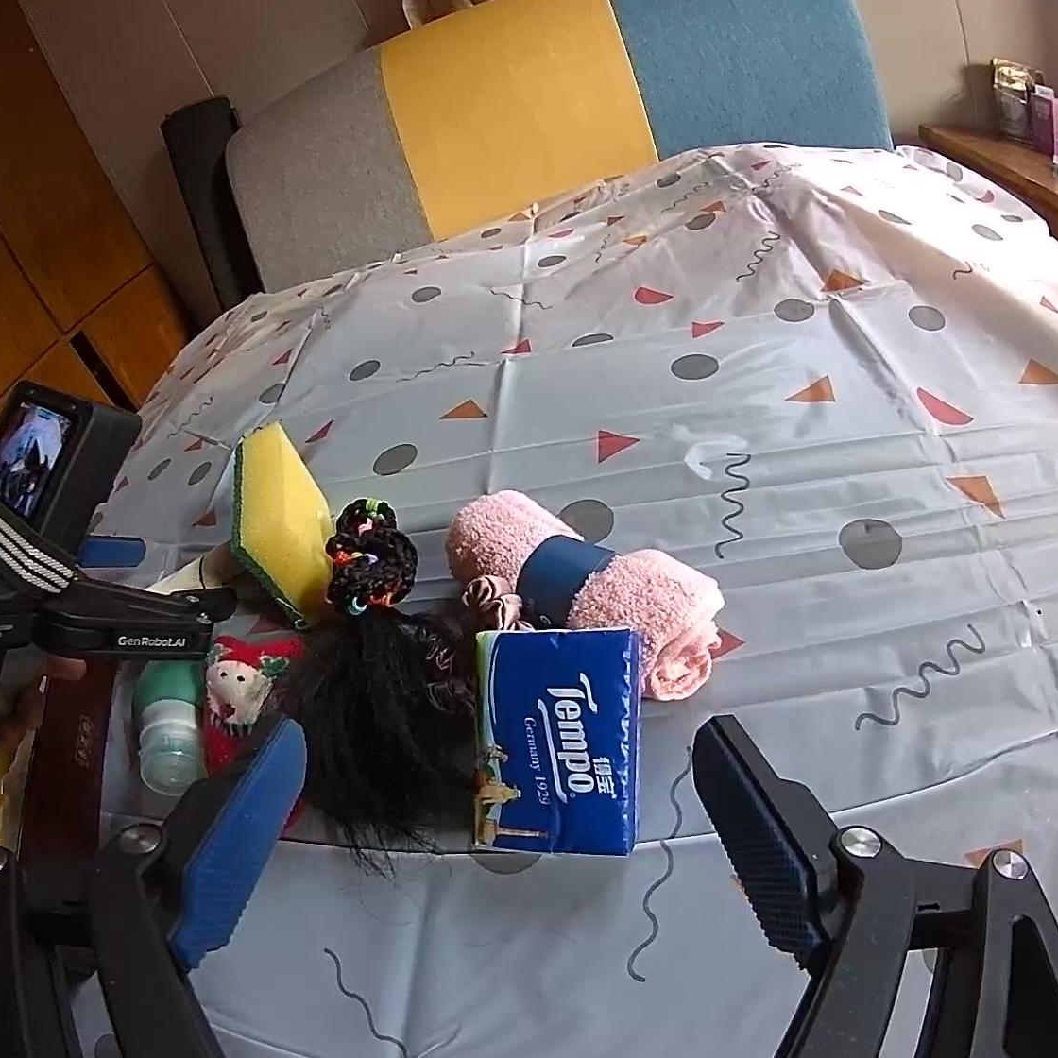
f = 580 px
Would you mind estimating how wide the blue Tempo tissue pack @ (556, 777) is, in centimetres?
My estimate is 5.1 centimetres.
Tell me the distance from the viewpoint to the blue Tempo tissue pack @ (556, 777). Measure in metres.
Somewhere near 0.171 metres.
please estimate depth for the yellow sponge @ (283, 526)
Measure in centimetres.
The yellow sponge @ (283, 526) sits about 24.8 centimetres away.
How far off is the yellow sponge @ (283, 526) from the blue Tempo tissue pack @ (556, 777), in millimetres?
It's about 160 millimetres.
